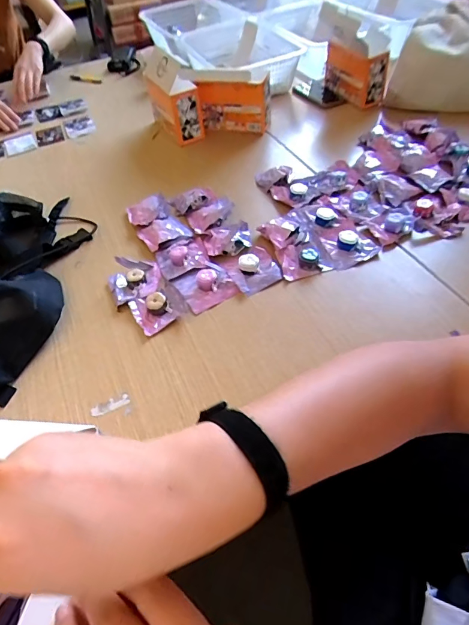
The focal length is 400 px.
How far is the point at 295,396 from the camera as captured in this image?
0.290 m

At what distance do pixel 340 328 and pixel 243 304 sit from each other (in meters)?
0.152

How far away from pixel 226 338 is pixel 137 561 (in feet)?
1.337

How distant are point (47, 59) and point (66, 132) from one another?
335 mm

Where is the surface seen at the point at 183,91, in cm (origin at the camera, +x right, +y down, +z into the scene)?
(-11.8, -50.8, 92.3)

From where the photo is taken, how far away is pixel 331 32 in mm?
1017

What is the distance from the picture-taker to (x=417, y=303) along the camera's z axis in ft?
1.982

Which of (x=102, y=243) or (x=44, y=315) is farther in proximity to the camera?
(x=102, y=243)

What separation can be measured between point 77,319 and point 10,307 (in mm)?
98

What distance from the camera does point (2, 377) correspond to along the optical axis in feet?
1.885

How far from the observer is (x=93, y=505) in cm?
19.2

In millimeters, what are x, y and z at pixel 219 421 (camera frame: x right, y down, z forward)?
(-10, 71, 261)

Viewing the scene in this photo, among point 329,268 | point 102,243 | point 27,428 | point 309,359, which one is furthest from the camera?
point 102,243

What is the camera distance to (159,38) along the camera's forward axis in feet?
4.574

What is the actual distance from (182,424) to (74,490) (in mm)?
343

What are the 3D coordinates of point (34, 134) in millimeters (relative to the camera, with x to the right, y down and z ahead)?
(-548, -488, 1100)

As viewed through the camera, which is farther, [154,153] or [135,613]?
[154,153]

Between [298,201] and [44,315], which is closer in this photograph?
[44,315]

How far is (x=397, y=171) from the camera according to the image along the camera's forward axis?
2.612 ft

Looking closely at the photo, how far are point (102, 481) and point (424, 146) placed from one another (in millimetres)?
890

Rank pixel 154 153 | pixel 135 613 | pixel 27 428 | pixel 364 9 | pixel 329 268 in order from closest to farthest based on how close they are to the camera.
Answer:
pixel 135 613 → pixel 27 428 → pixel 329 268 → pixel 154 153 → pixel 364 9

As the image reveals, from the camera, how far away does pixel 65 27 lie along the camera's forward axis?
1.393m

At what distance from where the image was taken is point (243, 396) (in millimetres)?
545
